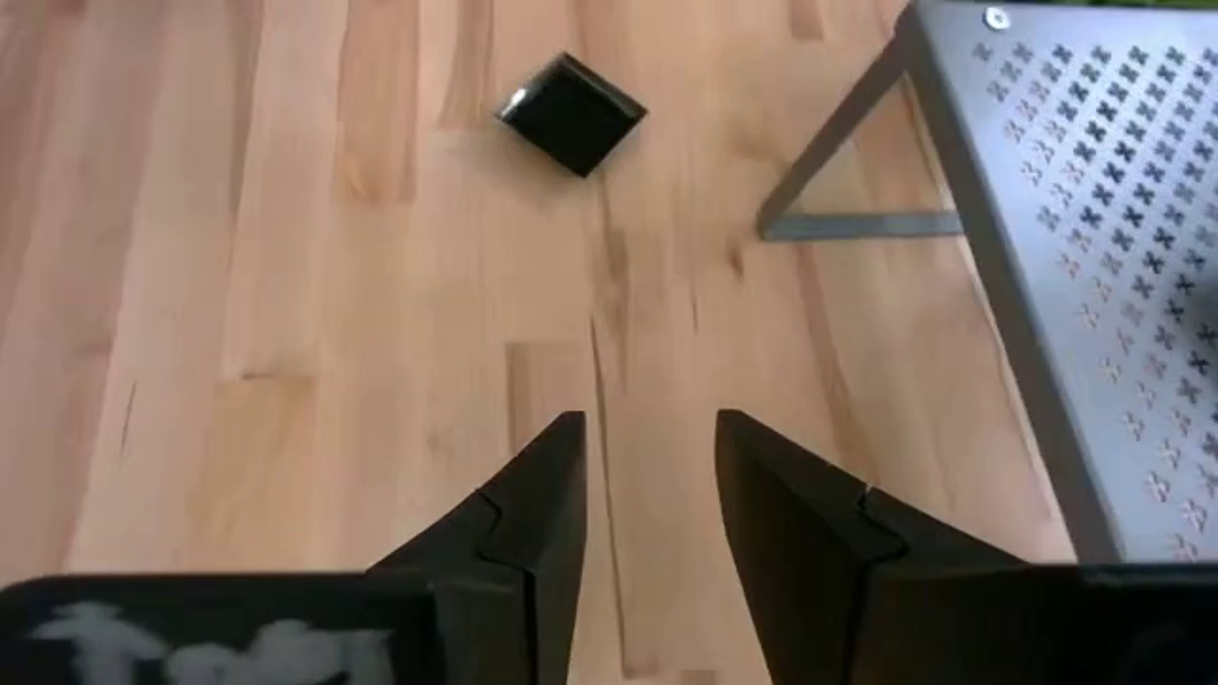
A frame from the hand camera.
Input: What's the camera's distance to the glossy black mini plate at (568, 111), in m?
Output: 0.345 m
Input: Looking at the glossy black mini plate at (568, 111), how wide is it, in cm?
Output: 6.1 cm
